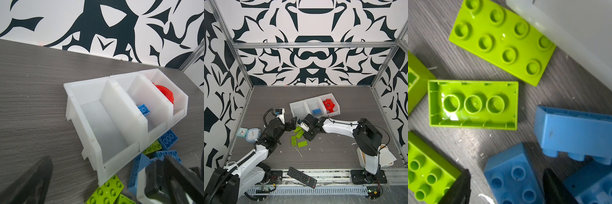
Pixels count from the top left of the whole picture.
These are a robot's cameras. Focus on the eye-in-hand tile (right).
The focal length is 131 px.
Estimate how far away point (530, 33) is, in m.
0.080
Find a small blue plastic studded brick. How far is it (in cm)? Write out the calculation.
Location: (511, 185)
Endpoints: (494, 196), (536, 178)
Apparent size = √((536 - 494)² + (196 - 178)²) = 46 px
True size ≈ 3.1 cm
Distance from the camera = focal length · true size / apparent size = 131 · 3.1 / 46 = 8.8 cm
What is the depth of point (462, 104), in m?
0.096
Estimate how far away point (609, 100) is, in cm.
10.0
